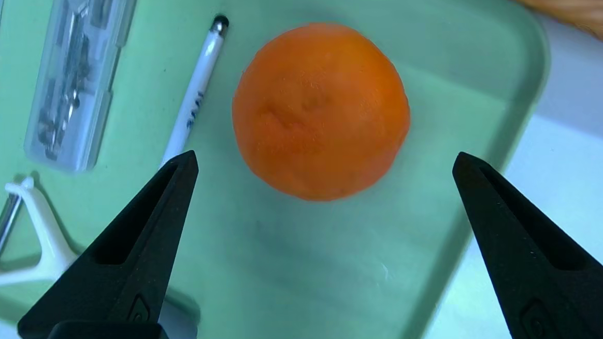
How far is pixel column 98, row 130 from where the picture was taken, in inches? 8 inches
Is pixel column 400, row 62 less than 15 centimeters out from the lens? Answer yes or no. No
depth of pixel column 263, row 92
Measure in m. 0.12 meters
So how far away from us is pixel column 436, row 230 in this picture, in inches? 7 inches
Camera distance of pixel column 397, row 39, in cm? 18 centimeters
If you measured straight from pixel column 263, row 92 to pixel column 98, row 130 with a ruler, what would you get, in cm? 13 centimeters
